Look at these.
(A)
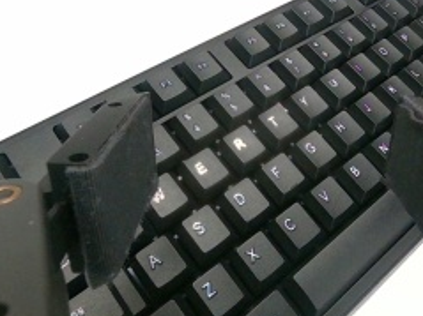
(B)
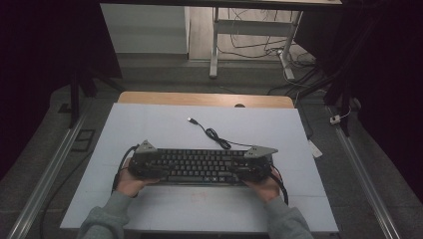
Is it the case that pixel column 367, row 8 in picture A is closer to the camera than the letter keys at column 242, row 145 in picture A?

Nope.

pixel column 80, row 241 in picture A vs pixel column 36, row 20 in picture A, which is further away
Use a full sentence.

From the camera's viewpoint, the farther of pixel column 80, row 241 in picture A and pixel column 36, row 20 in picture A is pixel column 36, row 20 in picture A.

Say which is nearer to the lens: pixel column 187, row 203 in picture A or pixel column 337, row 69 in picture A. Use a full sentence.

When pixel column 187, row 203 in picture A and pixel column 337, row 69 in picture A are compared by distance to the camera, the closer is pixel column 187, row 203 in picture A.

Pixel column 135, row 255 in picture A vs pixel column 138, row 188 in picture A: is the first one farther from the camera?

Yep.

